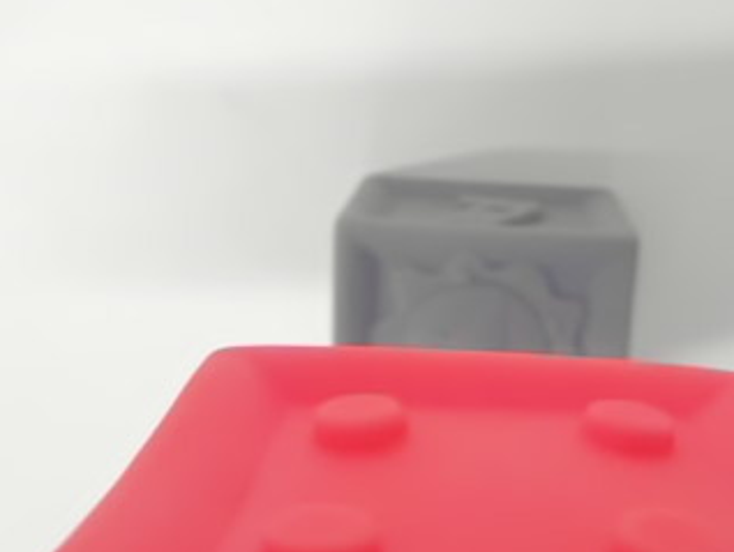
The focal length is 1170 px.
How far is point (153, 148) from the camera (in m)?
0.260
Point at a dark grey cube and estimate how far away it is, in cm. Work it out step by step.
Position in the image: (446, 262)
Edge pixels: (337, 256), (636, 271)
Size in the image = √((636 − 337)² + (271 − 256)²) = 299 px
True size ≈ 5.5 cm
Distance = focal length × true size / size in the image = 1170 × 5.5 / 299 = 21.5 cm
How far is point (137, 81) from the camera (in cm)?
25.6
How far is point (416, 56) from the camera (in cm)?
25.3
